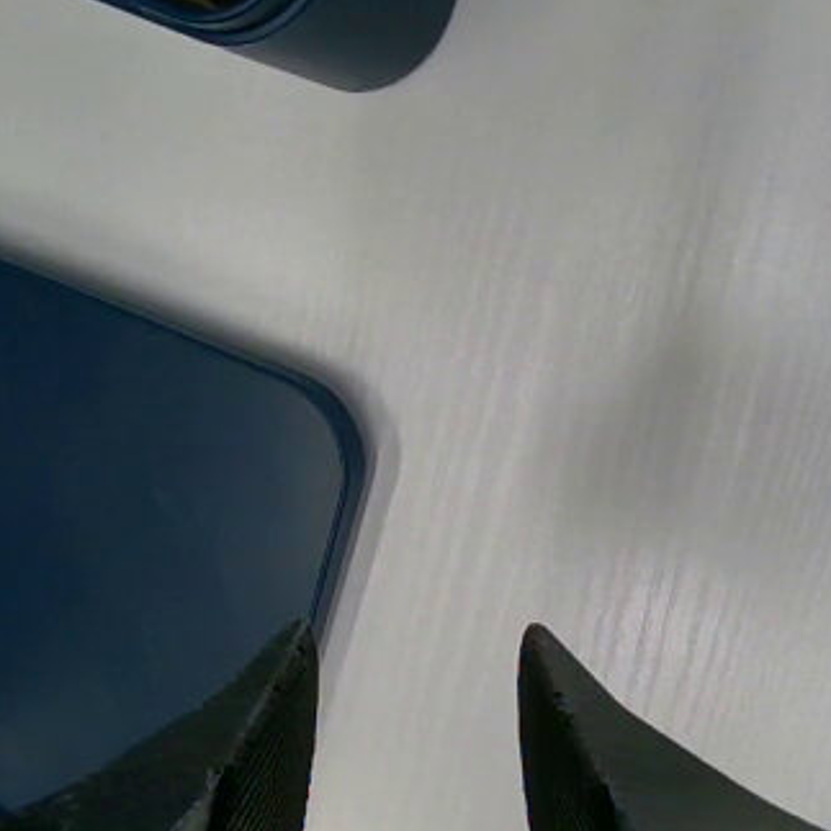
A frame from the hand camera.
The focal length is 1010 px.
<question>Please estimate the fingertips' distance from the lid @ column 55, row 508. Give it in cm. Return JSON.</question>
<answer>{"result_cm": 16.9}</answer>
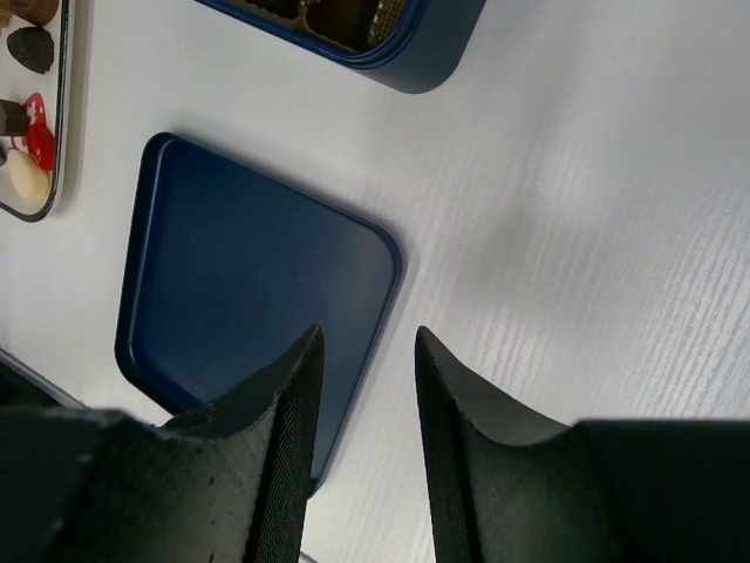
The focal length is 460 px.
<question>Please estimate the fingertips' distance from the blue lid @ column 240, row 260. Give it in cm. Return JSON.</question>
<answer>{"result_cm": 15.7}</answer>
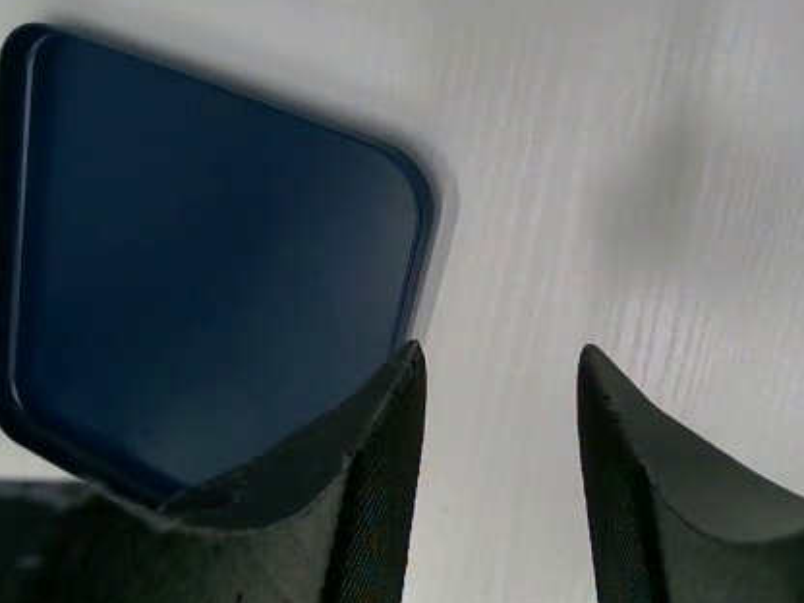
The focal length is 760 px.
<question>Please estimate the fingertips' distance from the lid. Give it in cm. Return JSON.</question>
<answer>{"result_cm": 17.7}</answer>
